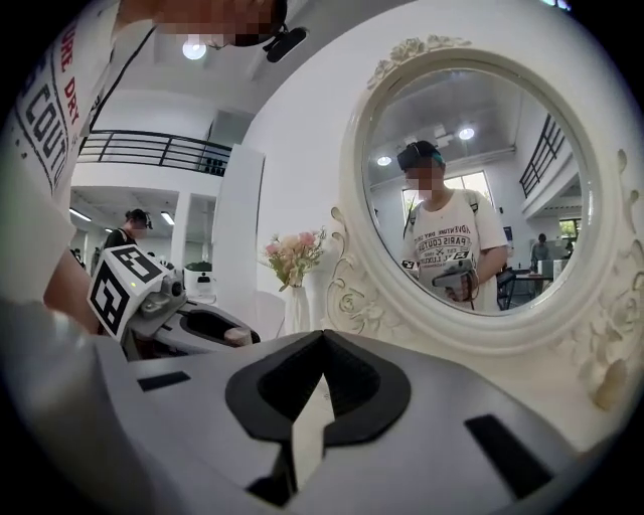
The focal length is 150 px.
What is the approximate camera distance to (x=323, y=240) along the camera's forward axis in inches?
15.89

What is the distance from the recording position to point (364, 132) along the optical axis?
31.8cm

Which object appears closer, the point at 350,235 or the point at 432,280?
the point at 432,280

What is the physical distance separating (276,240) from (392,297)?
31.0cm

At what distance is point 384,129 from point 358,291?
0.398 m

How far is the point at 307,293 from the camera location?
44.9 centimetres

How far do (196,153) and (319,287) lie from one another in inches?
156.50

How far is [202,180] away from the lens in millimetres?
2222

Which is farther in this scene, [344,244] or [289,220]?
[289,220]

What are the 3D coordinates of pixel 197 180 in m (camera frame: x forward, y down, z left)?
(2.164, -1.414, 2.328)

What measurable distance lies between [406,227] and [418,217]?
0.098 feet

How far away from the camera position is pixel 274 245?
40.5cm

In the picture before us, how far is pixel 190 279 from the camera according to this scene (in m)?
1.606

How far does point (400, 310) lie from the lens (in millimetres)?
236

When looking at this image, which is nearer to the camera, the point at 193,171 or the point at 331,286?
the point at 331,286

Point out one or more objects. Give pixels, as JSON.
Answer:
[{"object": "round mirror", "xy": [474, 191]}]

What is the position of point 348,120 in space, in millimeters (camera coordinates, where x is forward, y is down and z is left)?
(353, -400, -74)

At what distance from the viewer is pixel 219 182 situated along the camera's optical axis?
7.973ft
